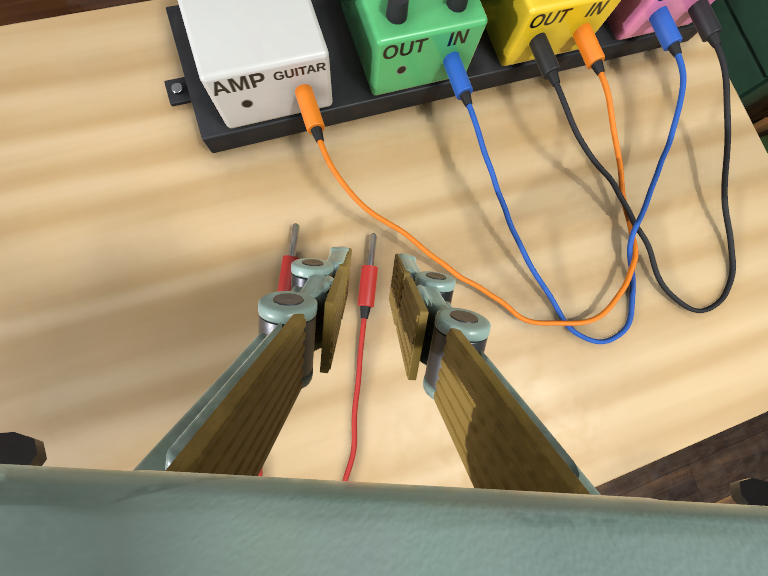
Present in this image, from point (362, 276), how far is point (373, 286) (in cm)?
1.2

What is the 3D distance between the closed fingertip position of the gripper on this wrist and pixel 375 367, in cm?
10.7

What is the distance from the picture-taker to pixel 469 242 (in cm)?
30.9

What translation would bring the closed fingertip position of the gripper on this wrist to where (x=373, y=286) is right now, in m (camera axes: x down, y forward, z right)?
(0.000, 0.081, -0.001)

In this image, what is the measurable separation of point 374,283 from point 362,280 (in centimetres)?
1.0

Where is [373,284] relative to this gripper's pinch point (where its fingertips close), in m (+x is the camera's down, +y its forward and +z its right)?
(-0.002, 0.081, -0.001)

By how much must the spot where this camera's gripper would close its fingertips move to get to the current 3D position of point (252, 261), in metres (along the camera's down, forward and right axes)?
(-0.022, 0.087, -0.104)

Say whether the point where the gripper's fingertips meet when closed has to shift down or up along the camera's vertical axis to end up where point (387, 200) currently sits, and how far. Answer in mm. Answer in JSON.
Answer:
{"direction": "up", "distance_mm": 78}

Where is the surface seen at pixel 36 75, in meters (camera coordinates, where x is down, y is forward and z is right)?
(-0.184, 0.295, -0.302)

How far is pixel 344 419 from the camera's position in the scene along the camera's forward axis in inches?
10.79

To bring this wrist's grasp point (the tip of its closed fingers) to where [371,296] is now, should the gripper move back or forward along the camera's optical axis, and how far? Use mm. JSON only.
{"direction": "forward", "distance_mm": 79}

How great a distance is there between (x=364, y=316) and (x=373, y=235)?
70 mm

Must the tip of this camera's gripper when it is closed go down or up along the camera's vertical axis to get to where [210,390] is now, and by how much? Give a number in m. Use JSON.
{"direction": "down", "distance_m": 0.027}

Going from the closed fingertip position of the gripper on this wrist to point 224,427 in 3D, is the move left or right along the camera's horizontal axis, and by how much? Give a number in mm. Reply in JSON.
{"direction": "left", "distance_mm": 24}

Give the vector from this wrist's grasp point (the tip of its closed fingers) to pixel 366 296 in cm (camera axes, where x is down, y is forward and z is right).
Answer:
(0.8, 7.8, -0.7)

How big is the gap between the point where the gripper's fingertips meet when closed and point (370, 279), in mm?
81

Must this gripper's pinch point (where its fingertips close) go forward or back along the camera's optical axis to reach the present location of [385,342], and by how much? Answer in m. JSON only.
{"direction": "forward", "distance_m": 0.087}

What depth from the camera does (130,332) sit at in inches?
10.59

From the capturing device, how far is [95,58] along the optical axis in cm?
30.3

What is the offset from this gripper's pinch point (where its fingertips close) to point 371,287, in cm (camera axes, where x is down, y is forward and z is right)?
(0.0, 8.0, -0.3)
